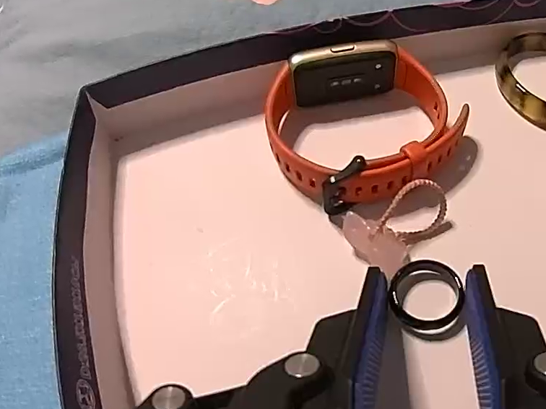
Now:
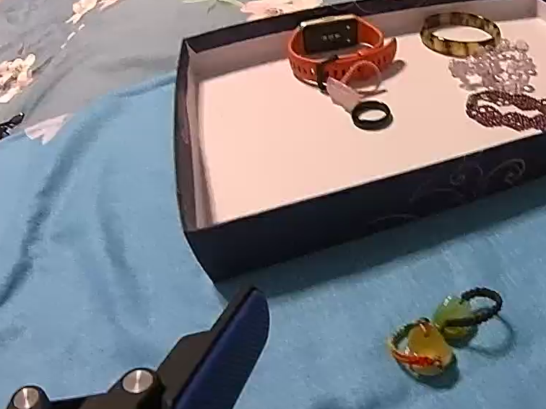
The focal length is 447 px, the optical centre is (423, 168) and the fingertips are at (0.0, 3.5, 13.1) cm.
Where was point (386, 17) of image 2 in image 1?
[441, 39]
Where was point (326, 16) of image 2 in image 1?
[339, 44]
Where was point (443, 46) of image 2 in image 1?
[542, 114]
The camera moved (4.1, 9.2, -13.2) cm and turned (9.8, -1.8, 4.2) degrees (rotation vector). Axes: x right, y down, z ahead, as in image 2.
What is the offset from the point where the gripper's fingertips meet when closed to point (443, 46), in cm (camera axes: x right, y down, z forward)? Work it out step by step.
Same point in image 1: (542, 114)
Lens distortion: small
Without the rotation = (542, 114) rotated by (-9.8, 1.8, -4.2) degrees = (555, 181)
Parallax in y = 181 - 46 = 135 px
Pixels from centre = 181 - 168 = 13 px
Depth = (focal length × move down - pixels from centre × move ahead) / parallax = (447 × 9.2 - 13 × (-13.2)) / 135 = (4112.4 - (-171.6)) / 135 = 4284 / 135 = 31.7 cm
Right of the camera ≈ 1.4 cm
Down from the camera ≈ -8.9 cm
Offset = (right, down, depth) - fingertips = (1.4, -8.9, 31.7) - (0.0, 3.5, 13.1) = (1.4, -12.4, 18.6) cm
Is that point where the fingertips would close? no
